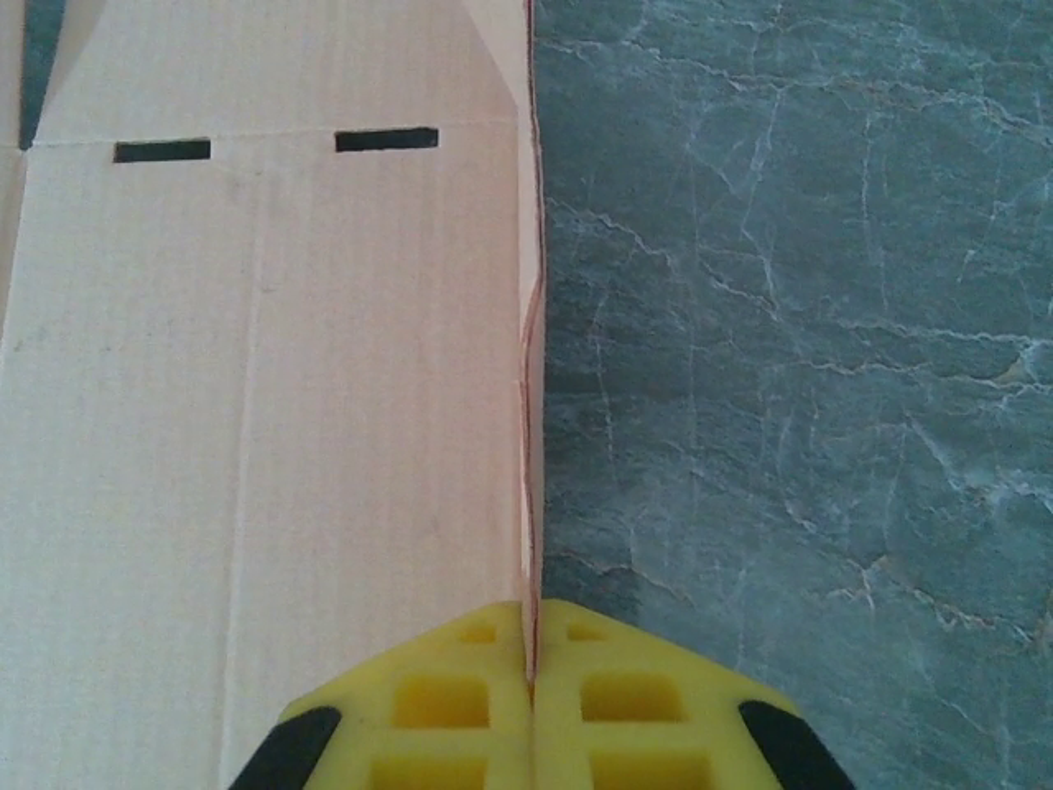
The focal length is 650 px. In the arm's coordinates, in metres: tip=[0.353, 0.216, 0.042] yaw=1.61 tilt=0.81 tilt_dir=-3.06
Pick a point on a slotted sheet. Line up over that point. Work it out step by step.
Slotted sheet: at (264, 362)
Where the gripper would land: (541, 630)
Offset right in the image ≈ -0.054 m
Offset up in the image ≈ 0.048 m
Image right, in the arm's axes = (cos(yaw), sin(yaw)) = (cos(1.61), sin(1.61)) = (-0.039, 0.999)
Image up, in the arm's axes = (-sin(yaw), cos(yaw)) = (-0.999, -0.039)
Move = offset right · image right + offset up · image up = -0.054 · (-0.039, 0.999) + 0.048 · (-0.999, -0.039) = (-0.046, -0.056) m
Goal = tip + move = (0.353, 0.216) + (-0.046, -0.056) = (0.307, 0.160) m
Length of the move = √((-0.046)² + (-0.056)²) = 0.072 m
Lined up to begin with (within 0.02 m)? 0.072 ≥ 0.02, so no
